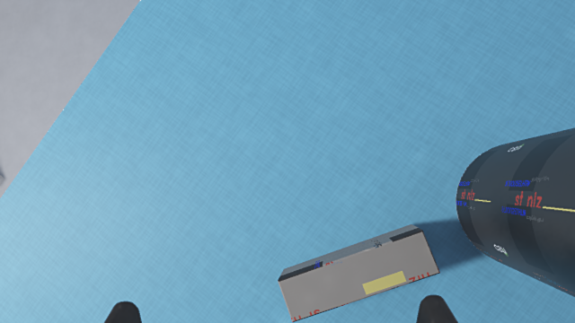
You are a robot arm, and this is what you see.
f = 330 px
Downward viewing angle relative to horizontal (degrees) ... 82 deg
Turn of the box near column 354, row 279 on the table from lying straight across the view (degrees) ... 21 deg
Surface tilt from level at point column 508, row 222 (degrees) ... 90 deg
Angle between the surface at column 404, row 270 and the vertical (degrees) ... 90 deg
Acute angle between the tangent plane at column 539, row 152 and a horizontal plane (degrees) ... 90 deg
